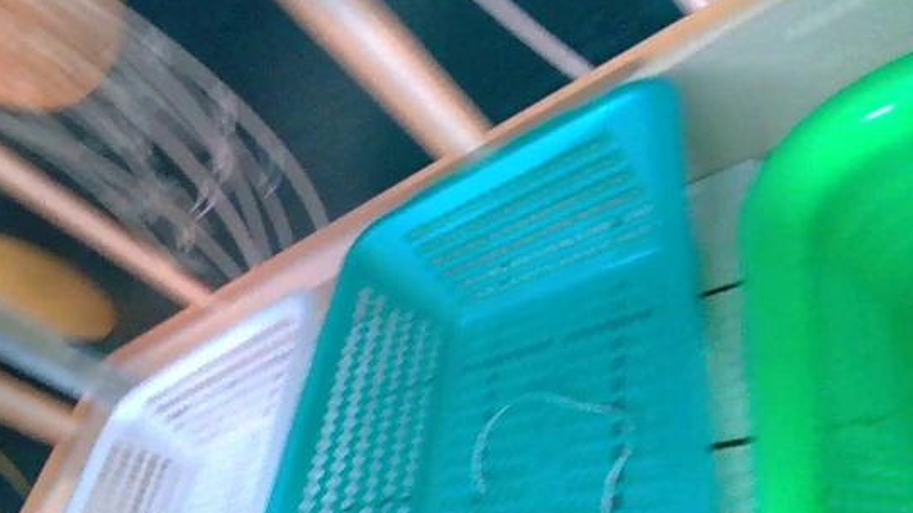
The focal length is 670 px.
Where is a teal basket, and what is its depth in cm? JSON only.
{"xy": [520, 305], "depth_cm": 50.1}
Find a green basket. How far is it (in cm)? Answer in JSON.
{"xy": [841, 226], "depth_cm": 28.2}
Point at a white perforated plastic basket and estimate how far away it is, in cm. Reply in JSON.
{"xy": [178, 474], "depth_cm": 73.2}
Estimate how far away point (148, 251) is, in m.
0.639
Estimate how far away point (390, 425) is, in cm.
47.0
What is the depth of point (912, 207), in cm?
28.9
